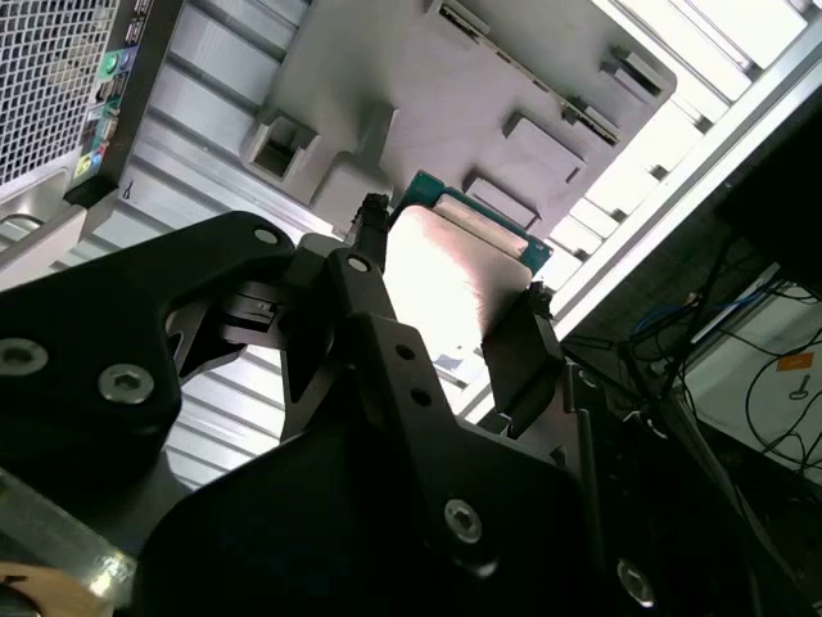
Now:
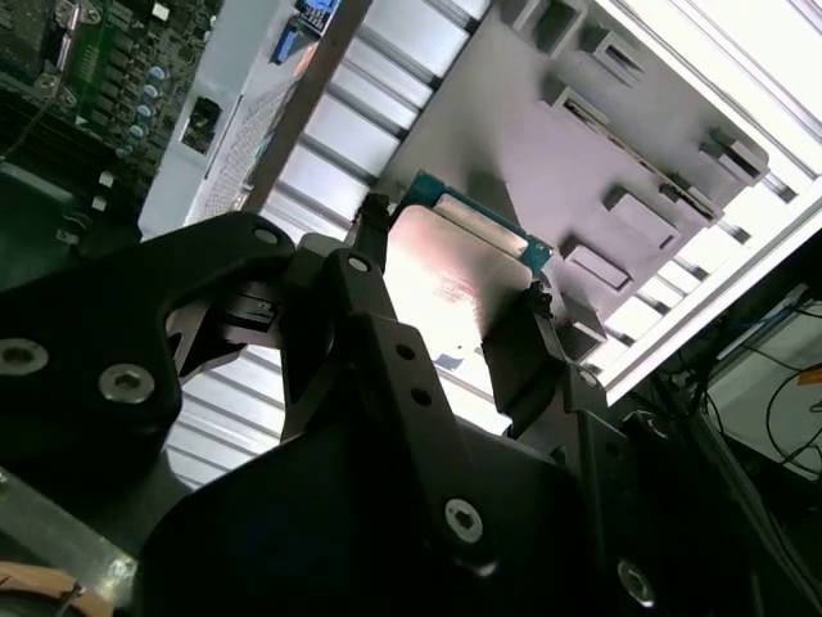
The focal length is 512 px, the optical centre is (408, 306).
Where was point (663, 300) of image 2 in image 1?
[582, 246]
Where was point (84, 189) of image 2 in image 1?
out of view
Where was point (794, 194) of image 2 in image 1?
[710, 124]
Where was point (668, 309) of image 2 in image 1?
[588, 255]
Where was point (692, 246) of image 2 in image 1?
[606, 183]
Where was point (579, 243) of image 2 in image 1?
[480, 177]
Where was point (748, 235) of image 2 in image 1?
[666, 172]
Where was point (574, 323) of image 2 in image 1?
hidden
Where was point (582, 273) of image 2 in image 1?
hidden
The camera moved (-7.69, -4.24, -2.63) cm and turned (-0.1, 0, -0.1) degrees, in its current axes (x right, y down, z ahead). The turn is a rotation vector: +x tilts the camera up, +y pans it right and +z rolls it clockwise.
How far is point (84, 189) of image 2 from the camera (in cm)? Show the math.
Match in image 1: out of view, so can't triangulate
Depth by eye ≈ 34.9 cm
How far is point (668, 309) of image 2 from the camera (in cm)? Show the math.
Match in image 1: (588, 255)
Lens distortion: small
Without the rotation = (588, 255) rotated by (0.1, 0, 0.1) degrees = (588, 254)
Shift in x = 588 − 668 = -80 px
Pixels from centre = 588 − 408 = 180 px
Depth = (focal length × move right − pixels from centre × move ahead) / shift = (512 × (-7.69) − 180 × (-2.63)) / (-80) = (-3937.28 − (-473.4)) / (-80) = -3463.88 / (-80) = 43.3 cm
